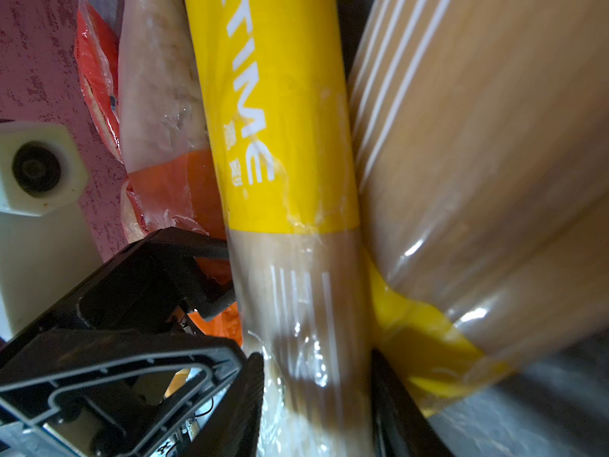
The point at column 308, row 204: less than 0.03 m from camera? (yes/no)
no
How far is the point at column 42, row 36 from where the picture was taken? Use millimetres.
492 mm
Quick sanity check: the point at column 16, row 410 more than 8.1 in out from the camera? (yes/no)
no
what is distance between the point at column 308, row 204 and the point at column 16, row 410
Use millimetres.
113 mm
